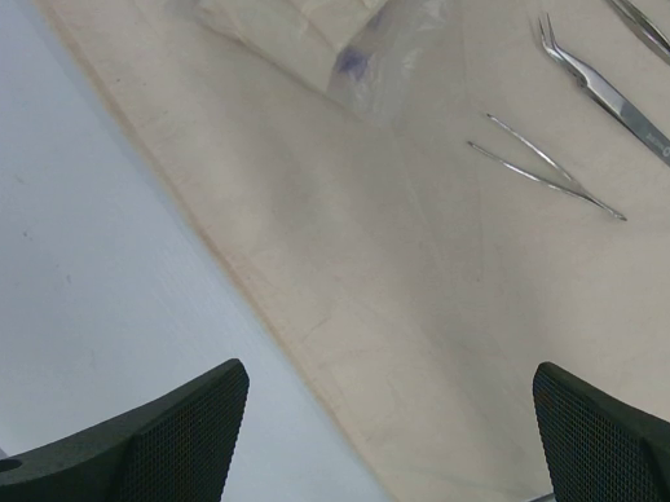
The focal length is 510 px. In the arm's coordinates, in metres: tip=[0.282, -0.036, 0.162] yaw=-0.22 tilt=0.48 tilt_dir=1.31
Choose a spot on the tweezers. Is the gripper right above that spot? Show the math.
Tweezers: pixel (578, 190)
Going straight down, the gripper lands at: (386, 240)
Error right in the image ~ 0.107 m
Error up in the image ~ 0.028 m
Image right, in the arm's axes = (cos(yaw), sin(yaw)) = (cos(-0.22), sin(-0.22)) = (0.976, -0.218)
Image up, in the arm's axes = (-sin(yaw), cos(yaw)) = (0.218, 0.976)
Move = error right * image right + error up * image up = 0.107 * (0.976, -0.218) + 0.028 * (0.218, 0.976) = (0.111, 0.004) m
Goal = tip + move = (0.282, -0.036) + (0.111, 0.004) = (0.393, -0.032) m
Length of the move = sqrt(0.111**2 + 0.004**2) = 0.111 m
Lined up (within 0.02 m)? 0.111 >= 0.02, so no
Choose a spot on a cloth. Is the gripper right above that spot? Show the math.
Cloth: pixel (417, 274)
Going straight down, the gripper lands at: (386, 240)
Error right in the image ~ 0.018 m
Error up in the image ~ -0.021 m
Image right, in the arm's axes = (cos(yaw), sin(yaw)) = (cos(-0.22), sin(-0.22)) = (0.976, -0.218)
Image up, in the arm's axes = (-sin(yaw), cos(yaw)) = (0.218, 0.976)
Move = error right * image right + error up * image up = 0.018 * (0.976, -0.218) + (-0.021) * (0.218, 0.976) = (0.013, -0.024) m
Goal = tip + move = (0.282, -0.036) + (0.013, -0.024) = (0.295, -0.060) m
Length of the move = sqrt(0.013**2 + (-0.024)**2) = 0.027 m
Lined up (within 0.02 m)? 0.027 >= 0.02, so no
